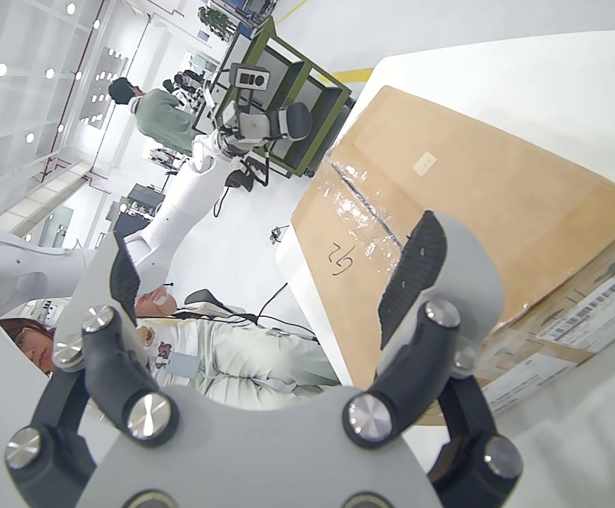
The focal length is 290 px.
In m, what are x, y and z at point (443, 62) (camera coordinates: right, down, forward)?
(0.258, -0.359, 0.524)

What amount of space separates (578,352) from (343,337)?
203mm

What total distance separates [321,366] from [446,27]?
6.148 feet

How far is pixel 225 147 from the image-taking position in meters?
0.48

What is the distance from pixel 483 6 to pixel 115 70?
668.6 centimetres

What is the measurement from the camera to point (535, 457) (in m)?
0.29

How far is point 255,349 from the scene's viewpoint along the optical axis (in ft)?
3.08

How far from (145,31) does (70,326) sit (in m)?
7.52

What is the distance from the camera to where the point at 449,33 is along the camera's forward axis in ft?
4.92

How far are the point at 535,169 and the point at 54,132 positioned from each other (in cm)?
757.2

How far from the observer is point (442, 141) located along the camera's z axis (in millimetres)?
271

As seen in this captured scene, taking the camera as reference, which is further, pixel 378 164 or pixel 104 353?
pixel 378 164

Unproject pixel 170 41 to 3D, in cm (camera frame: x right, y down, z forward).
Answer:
(-286.2, -443.3, 523.0)

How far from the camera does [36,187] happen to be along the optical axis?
4.86 meters

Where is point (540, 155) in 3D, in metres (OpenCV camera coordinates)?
(0.158, -0.066, 0.199)

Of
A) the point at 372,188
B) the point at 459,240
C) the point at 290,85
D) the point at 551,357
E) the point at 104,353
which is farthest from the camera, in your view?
the point at 290,85

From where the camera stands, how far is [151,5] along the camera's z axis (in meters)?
4.86

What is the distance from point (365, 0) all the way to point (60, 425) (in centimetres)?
337.1

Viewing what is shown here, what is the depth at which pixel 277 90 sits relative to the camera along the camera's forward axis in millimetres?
1824

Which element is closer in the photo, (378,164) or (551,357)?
(551,357)

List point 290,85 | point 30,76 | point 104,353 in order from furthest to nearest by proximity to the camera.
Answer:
1. point 30,76
2. point 290,85
3. point 104,353

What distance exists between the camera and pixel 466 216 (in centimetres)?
23.3

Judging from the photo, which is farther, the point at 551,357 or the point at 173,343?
the point at 173,343
